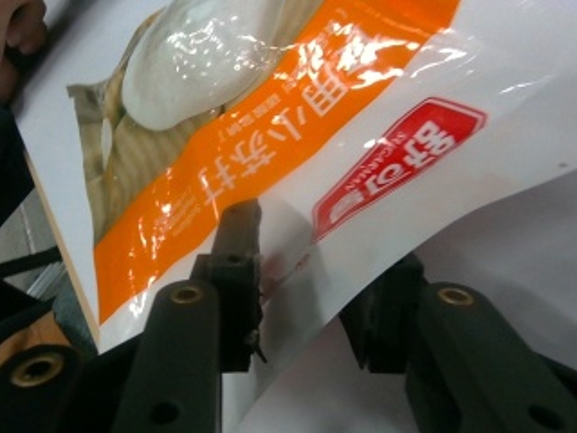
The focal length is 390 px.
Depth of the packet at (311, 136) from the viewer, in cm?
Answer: It's 12.3 centimetres away.
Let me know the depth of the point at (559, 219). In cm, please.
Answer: It's roughly 9.6 centimetres from the lens.
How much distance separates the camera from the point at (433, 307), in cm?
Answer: 7.0 centimetres or so.
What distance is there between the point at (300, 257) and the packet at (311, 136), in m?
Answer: About 0.047 metres.
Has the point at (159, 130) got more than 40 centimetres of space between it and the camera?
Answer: no
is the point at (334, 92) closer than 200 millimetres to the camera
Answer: yes
